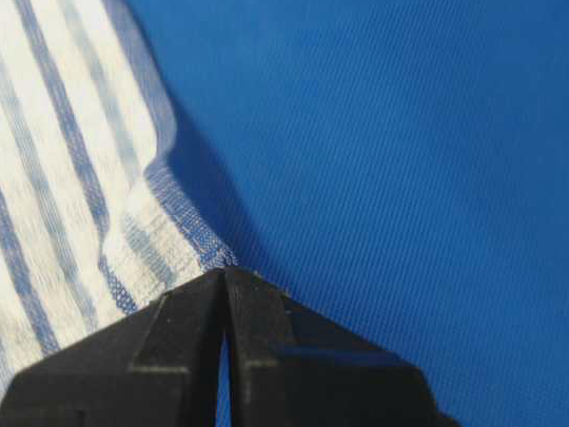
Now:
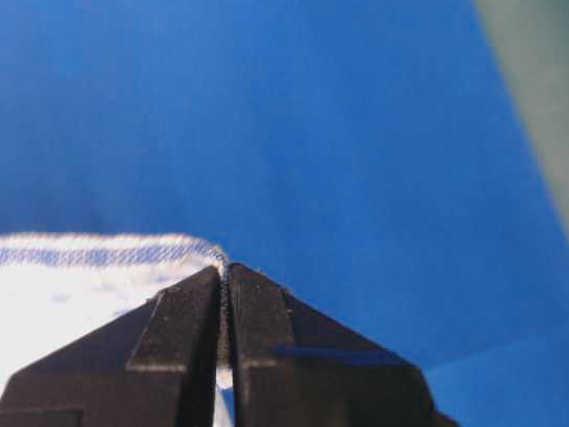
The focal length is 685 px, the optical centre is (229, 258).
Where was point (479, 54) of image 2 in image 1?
out of view
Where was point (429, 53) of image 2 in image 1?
out of view
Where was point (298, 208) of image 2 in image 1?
out of view
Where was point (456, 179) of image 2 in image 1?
out of view
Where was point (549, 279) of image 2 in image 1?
out of view
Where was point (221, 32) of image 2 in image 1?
out of view
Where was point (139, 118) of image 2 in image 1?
out of view
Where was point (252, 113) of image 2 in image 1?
out of view
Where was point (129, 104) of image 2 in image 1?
out of view
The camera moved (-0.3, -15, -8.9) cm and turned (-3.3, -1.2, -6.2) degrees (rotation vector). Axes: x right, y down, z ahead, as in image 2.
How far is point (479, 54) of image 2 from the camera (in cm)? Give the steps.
Same point in image 1: out of view, so can't triangulate
Depth ~ 35.9 cm
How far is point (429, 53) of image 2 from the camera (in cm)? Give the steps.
Same point in image 1: out of view, so can't triangulate
Depth ~ 35.8 cm
